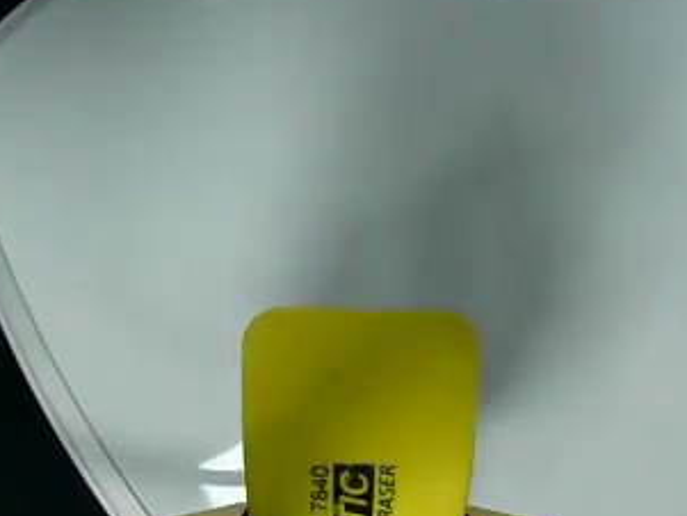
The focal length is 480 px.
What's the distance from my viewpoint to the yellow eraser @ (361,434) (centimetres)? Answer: Somewhere near 8.7 cm.
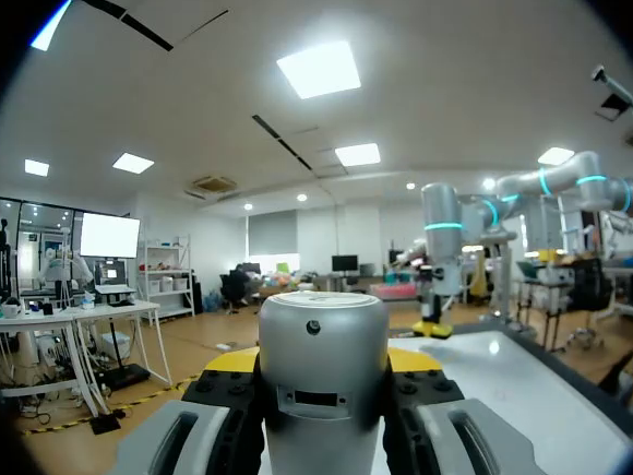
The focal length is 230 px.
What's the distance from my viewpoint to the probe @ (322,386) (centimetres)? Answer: Somewhere near 6.6 cm.
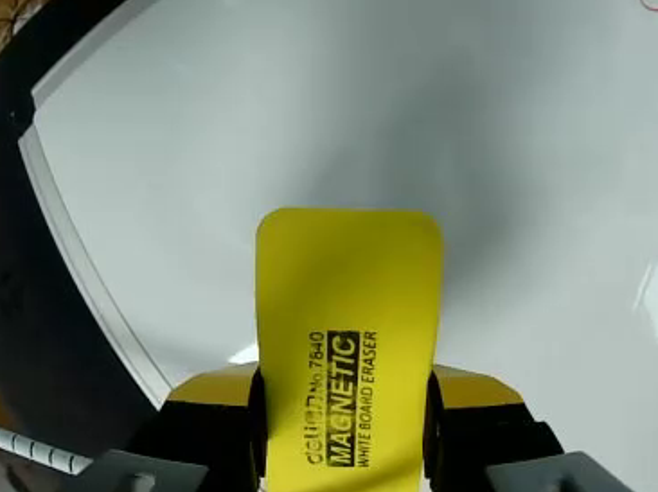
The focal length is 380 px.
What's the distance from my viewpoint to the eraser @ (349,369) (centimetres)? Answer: Somewhere near 8.9 cm.
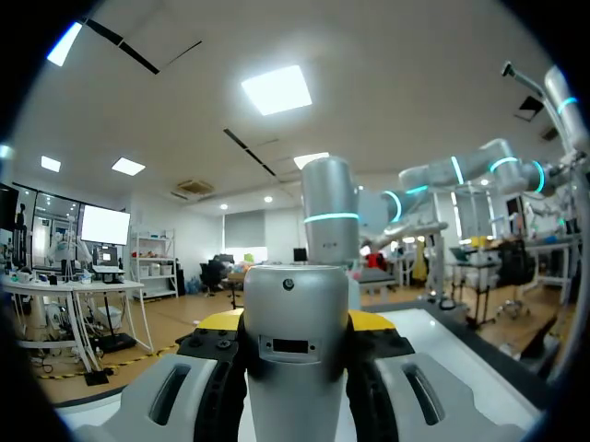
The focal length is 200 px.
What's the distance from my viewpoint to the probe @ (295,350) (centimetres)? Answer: Somewhere near 7.4 cm.
